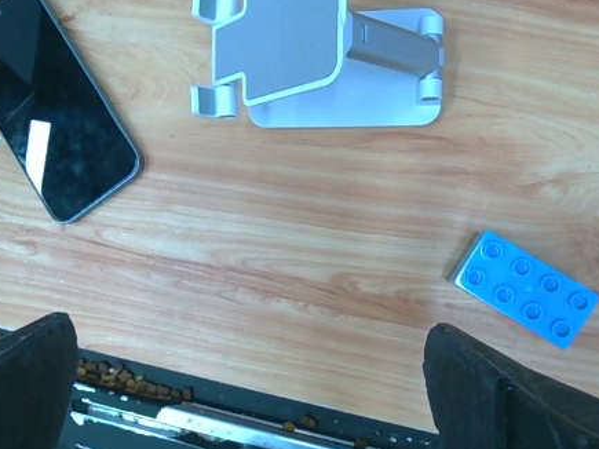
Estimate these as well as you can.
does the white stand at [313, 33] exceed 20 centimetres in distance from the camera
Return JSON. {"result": true}
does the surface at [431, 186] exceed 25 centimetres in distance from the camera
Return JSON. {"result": true}
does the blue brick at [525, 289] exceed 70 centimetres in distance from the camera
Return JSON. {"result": false}
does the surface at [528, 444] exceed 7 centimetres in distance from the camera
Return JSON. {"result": true}
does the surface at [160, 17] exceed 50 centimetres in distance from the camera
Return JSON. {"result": false}
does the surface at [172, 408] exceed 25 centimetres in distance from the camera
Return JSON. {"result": true}
